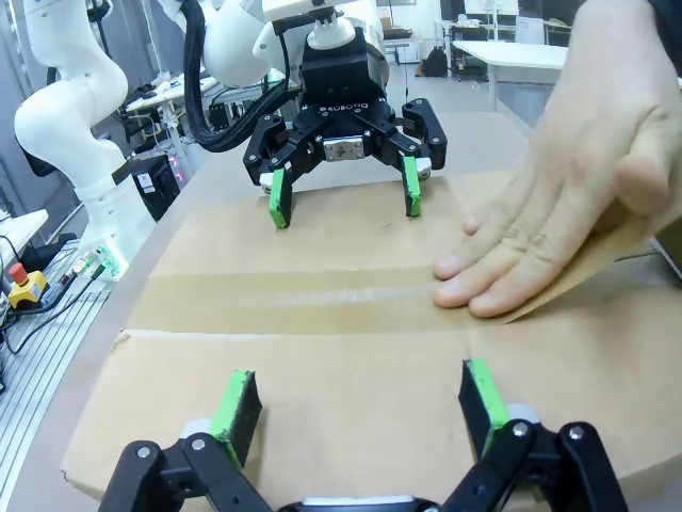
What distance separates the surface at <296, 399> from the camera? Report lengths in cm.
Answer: I'd say 16.1 centimeters.
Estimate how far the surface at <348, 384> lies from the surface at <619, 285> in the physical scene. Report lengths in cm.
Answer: Somewhere around 16.0 centimeters.
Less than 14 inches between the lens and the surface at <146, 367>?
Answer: yes
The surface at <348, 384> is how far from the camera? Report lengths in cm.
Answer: I'd say 16.5 centimeters.
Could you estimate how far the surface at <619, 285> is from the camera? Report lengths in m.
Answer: About 0.179 meters.
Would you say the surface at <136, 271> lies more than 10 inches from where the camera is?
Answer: yes
